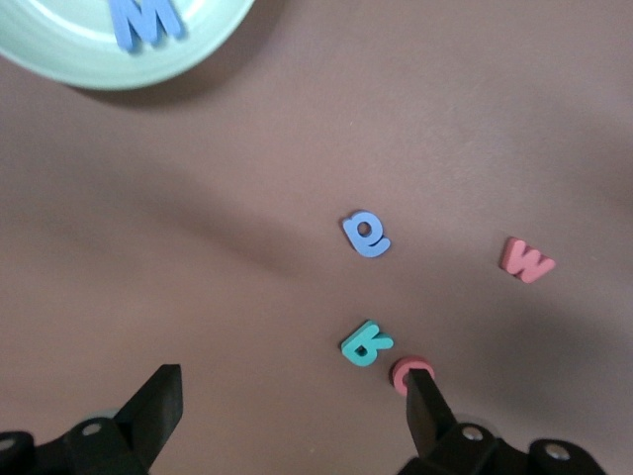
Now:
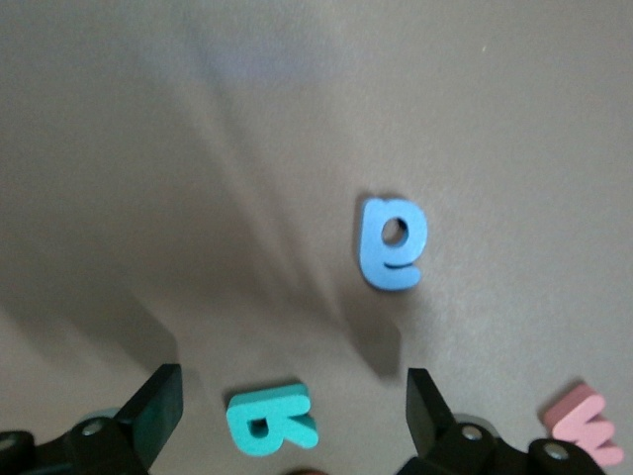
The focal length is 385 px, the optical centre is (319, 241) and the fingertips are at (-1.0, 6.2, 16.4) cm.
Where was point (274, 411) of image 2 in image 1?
[363, 339]
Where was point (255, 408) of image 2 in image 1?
[354, 342]
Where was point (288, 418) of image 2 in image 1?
[372, 339]
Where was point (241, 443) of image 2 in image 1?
[358, 362]
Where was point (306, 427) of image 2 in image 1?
[383, 339]
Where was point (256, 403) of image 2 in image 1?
[353, 340]
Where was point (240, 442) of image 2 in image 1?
[357, 362]
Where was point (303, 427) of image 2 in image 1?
[382, 339]
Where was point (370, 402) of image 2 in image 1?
[405, 308]
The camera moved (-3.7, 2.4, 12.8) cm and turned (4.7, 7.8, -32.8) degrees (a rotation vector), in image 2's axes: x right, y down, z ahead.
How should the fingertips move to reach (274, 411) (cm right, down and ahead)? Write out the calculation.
In image 1: (363, 339)
Lens distortion: small
Without the rotation = (363, 339) rotated by (-4.7, -7.8, 32.8) degrees = (243, 366)
Disparity in y = 366 - 411 = -45 px
Pixels from centre = 366 - 241 = 125 px
Depth = (focal length * move down - pixels from centre * move ahead) / disparity = (385 * 2.4 - 125 * 12.8) / (-45) = (924 - 1600) / (-45) = -676 / (-45) = 15.0 cm
Right of the camera = (x - centre x) * depth / focal length = (274 - 319) * 15.0 / 385 = -1.8 cm
Down from the camera = (y - centre y) * depth / focal length = (411 - 241) * 15.0 / 385 = 6.6 cm
Offset = (right, down, depth) - fingertips = (-1.8, 6.6, 15.0) - (-1.0, 6.2, 16.4) = (-0.8, 0.4, -1.4) cm
Is that point where the fingertips would close? yes
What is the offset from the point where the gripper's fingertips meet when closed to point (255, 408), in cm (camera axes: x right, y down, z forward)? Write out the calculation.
In image 1: (354, 342)
Lens distortion: small
Without the rotation = (354, 342) rotated by (-4.7, -7.8, 32.8) degrees = (233, 364)
Disparity in y = 364 - 408 = -44 px
Pixels from centre = 364 - 241 = 123 px
Depth = (focal length * move down - pixels from centre * move ahead) / disparity = (385 * 2.4 - 123 * 12.8) / (-44) = (924 - 1574.4) / (-44) = -650.4 / (-44) = 14.8 cm
Right of the camera = (x - centre x) * depth / focal length = (255 - 319) * 14.8 / 385 = -2.5 cm
Down from the camera = (y - centre y) * depth / focal length = (408 - 241) * 14.8 / 385 = 6.4 cm
Offset = (right, down, depth) - fingertips = (-2.5, 6.4, 14.8) - (-1.0, 6.2, 16.4) = (-1.5, 0.2, -1.6) cm
Is that point where the fingertips would close? yes
